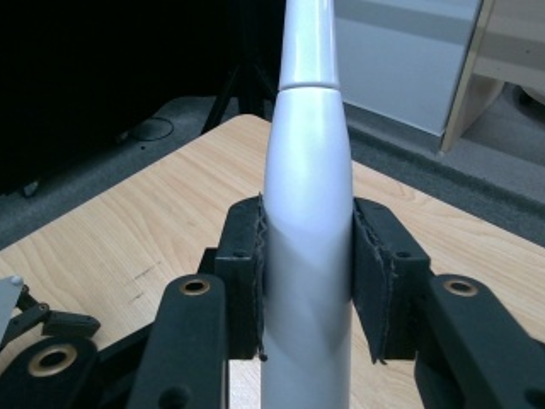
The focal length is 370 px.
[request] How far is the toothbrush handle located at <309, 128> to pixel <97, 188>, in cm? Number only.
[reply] 144.2
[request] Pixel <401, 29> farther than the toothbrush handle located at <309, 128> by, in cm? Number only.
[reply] 112.7
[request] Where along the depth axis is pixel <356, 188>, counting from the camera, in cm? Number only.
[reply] 42.9
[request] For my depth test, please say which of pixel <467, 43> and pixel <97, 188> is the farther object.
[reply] pixel <97, 188>
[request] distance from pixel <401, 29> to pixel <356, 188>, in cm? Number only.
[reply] 102.3
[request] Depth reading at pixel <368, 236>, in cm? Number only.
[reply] 8.7
